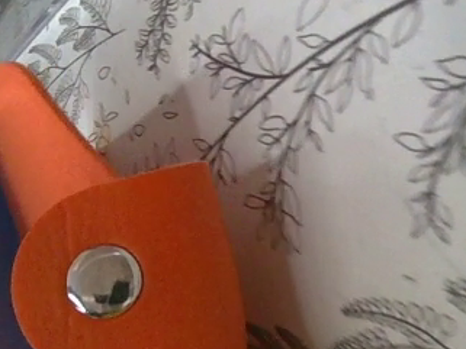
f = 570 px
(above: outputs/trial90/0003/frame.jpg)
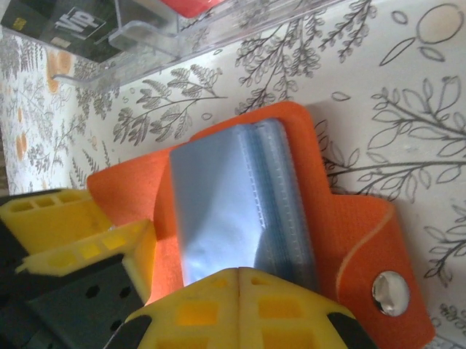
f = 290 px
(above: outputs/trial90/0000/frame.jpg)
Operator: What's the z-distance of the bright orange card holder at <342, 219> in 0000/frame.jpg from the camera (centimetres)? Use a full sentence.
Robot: The distance between the lens and the bright orange card holder at <342, 219> in 0000/frame.jpg is 8.1 cm.
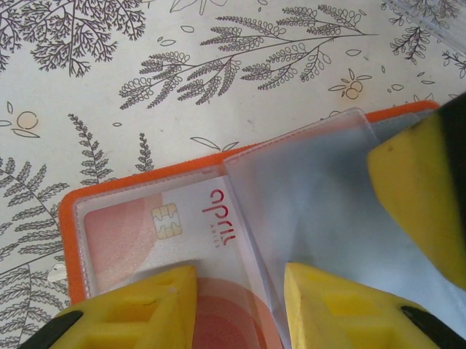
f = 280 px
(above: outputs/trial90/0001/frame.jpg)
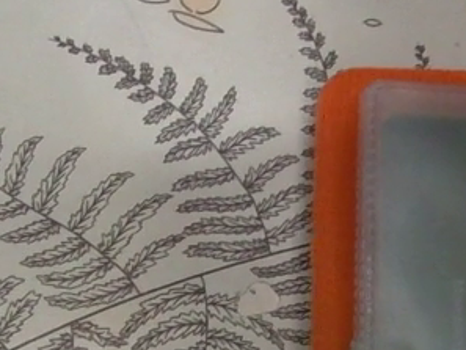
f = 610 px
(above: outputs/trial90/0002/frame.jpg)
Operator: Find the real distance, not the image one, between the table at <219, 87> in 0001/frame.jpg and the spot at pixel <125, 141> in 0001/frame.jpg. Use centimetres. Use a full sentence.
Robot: The distance from the table at <219, 87> in 0001/frame.jpg to the spot at pixel <125, 141> in 0001/frame.jpg is 4.3 cm.
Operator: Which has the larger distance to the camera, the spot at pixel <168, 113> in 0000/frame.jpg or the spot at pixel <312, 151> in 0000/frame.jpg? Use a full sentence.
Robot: Of the spot at pixel <168, 113> in 0000/frame.jpg and the spot at pixel <312, 151> in 0000/frame.jpg, the more distant from the viewpoint is the spot at pixel <168, 113> in 0000/frame.jpg.
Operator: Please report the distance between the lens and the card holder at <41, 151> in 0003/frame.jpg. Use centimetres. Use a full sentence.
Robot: From the lens, the card holder at <41, 151> in 0003/frame.jpg is about 9.5 cm away.
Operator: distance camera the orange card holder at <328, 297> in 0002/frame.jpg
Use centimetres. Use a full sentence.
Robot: The depth at the orange card holder at <328, 297> in 0002/frame.jpg is 10.6 cm.
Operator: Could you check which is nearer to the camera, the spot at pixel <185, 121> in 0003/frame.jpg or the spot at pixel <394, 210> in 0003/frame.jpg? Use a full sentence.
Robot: Comparing the spot at pixel <185, 121> in 0003/frame.jpg and the spot at pixel <394, 210> in 0003/frame.jpg, the smaller distance from the camera belongs to the spot at pixel <394, 210> in 0003/frame.jpg.
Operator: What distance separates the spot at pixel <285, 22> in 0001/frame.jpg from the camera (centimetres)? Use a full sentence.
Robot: The depth of the spot at pixel <285, 22> in 0001/frame.jpg is 12.0 cm.
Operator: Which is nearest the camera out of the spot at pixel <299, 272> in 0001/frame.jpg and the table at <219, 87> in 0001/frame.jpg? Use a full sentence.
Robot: Of the spot at pixel <299, 272> in 0001/frame.jpg and the table at <219, 87> in 0001/frame.jpg, nearest the camera position is the spot at pixel <299, 272> in 0001/frame.jpg.
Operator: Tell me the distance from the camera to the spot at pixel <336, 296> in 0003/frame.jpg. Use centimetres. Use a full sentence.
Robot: The camera is separated from the spot at pixel <336, 296> in 0003/frame.jpg by 8.6 cm.
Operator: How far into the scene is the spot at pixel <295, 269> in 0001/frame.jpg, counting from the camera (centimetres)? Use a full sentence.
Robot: The depth at the spot at pixel <295, 269> in 0001/frame.jpg is 8.4 cm.
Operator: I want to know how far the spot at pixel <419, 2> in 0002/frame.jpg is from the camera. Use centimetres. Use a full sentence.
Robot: The distance from the camera to the spot at pixel <419, 2> in 0002/frame.jpg is 11.9 cm.
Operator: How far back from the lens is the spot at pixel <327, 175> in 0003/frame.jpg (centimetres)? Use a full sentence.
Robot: The spot at pixel <327, 175> in 0003/frame.jpg is at a depth of 8.6 cm.
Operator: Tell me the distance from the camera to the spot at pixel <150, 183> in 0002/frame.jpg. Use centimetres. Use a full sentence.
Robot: The depth of the spot at pixel <150, 183> in 0002/frame.jpg is 11.3 cm.
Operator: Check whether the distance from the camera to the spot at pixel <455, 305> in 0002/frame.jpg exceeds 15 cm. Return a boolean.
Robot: False
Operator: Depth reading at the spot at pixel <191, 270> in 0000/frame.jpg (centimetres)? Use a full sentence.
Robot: Measured from the camera, the spot at pixel <191, 270> in 0000/frame.jpg is 11.0 cm away.
